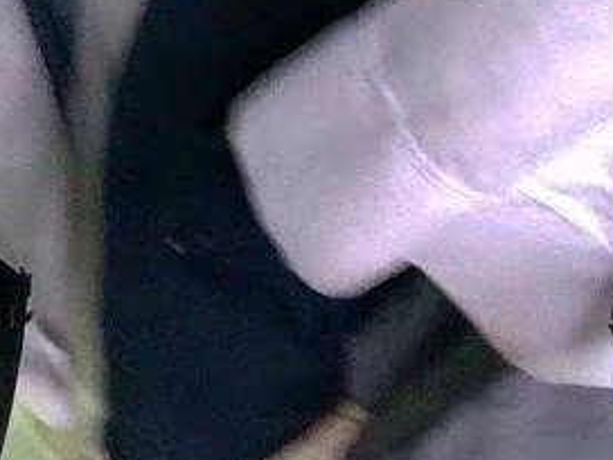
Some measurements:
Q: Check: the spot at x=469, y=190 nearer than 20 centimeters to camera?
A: yes
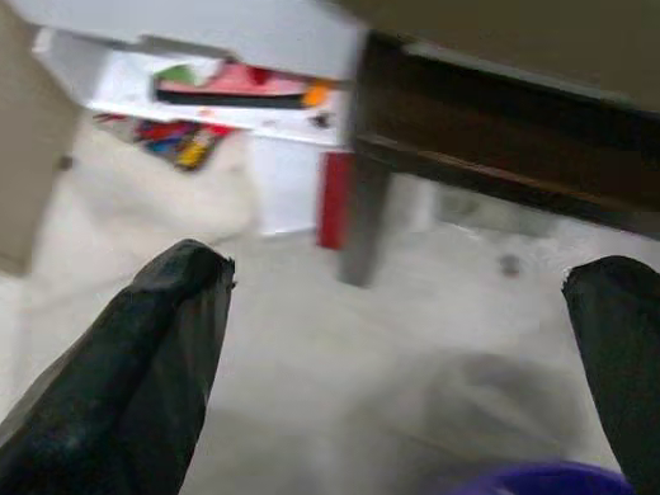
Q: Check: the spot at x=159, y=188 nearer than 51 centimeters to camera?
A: no
